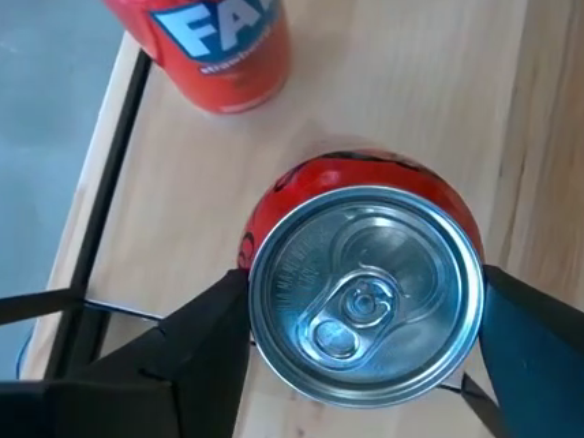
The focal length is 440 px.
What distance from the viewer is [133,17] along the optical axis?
0.151 m

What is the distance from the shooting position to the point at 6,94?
4.033ft

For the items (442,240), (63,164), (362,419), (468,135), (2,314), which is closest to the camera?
(442,240)

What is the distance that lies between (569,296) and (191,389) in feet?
0.803

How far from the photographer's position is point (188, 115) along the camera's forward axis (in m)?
0.225

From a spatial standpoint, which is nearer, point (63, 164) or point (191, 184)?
point (191, 184)

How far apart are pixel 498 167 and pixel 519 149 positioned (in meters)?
0.058

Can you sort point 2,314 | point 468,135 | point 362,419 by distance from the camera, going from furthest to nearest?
point 362,419
point 468,135
point 2,314

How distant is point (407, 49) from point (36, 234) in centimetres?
121.1

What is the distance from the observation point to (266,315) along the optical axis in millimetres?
89

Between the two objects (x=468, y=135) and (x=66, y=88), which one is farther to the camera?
(x=66, y=88)

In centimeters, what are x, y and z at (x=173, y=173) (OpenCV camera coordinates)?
(-5.8, -2.2, 22.2)

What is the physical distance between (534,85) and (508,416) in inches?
9.18

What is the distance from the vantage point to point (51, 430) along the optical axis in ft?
0.132

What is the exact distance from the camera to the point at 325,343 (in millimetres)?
89

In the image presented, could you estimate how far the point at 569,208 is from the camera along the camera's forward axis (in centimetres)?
24.6

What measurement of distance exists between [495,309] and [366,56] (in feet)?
0.544

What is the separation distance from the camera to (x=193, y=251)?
21.7 cm

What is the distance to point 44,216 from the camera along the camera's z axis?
3.895 ft

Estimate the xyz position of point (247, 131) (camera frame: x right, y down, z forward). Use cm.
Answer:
(-2.2, -4.3, 22.1)

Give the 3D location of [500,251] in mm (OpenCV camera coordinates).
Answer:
(120, 19, 248)

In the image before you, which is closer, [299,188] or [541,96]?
[299,188]
